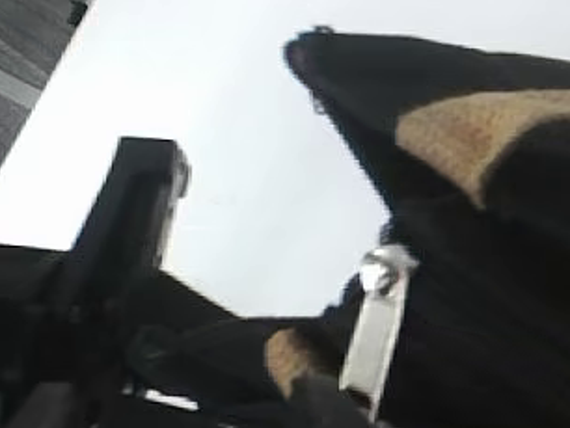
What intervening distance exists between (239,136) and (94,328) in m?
0.254

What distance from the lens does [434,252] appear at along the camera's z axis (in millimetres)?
153

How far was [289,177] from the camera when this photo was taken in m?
0.410

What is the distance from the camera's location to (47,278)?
195 mm

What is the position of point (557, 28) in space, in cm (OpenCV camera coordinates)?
(9.7, -6.6, 34.5)

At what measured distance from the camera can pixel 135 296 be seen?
7.71 inches

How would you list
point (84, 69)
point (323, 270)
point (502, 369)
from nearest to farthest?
point (502, 369) < point (323, 270) < point (84, 69)

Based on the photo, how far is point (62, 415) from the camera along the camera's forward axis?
0.334ft

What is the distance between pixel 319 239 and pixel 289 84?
0.270ft

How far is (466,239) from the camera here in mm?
151

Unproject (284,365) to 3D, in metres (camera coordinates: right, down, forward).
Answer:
(0.000, 0.026, 0.156)

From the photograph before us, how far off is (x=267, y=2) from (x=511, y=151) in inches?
13.07

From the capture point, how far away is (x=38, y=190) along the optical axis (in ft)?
1.800

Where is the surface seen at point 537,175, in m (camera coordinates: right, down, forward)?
(0.037, -0.006, 0.142)

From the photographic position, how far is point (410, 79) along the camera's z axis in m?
0.167

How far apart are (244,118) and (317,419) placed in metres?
0.345

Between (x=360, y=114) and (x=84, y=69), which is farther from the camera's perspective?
(x=84, y=69)

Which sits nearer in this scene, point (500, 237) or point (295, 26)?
point (500, 237)

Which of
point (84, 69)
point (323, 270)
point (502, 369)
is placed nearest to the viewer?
point (502, 369)

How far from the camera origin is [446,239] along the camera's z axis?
152 millimetres

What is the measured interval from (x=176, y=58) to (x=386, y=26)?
137mm

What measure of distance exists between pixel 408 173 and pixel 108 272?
0.243ft
